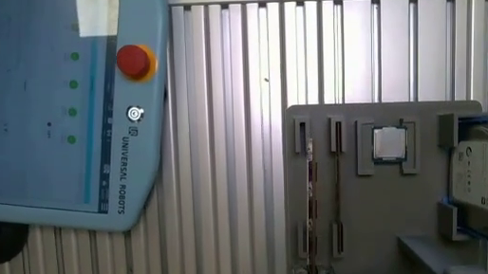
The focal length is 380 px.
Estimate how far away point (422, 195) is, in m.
0.403
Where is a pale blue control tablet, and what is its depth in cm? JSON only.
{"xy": [73, 18], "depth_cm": 36.9}
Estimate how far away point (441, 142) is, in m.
0.390
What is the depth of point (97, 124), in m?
0.378
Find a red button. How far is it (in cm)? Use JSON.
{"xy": [133, 58], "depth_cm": 35.0}
